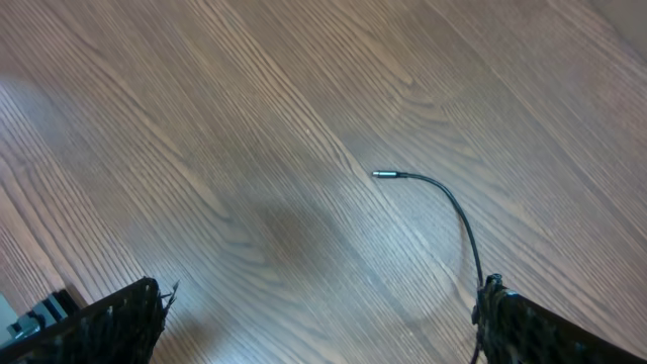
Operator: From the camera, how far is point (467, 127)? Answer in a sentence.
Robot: In this image, the depth of point (467, 127) is roughly 417 mm.
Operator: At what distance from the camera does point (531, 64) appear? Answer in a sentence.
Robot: Along the camera's viewing axis, point (531, 64) is 428 mm out.
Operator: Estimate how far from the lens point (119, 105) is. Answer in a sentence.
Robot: From the lens, point (119, 105) is about 408 mm away.
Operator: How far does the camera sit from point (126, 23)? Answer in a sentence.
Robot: Seen from the camera, point (126, 23) lies at a depth of 419 mm.
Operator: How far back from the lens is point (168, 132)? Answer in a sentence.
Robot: The distance between the camera and point (168, 132) comes out to 406 mm.
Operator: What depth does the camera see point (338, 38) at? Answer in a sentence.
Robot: The depth of point (338, 38) is 424 mm.
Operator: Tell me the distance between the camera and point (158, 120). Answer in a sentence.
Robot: The depth of point (158, 120) is 407 mm.
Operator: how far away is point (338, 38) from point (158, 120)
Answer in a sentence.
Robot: The estimated distance from point (338, 38) to point (158, 120) is 250 mm.
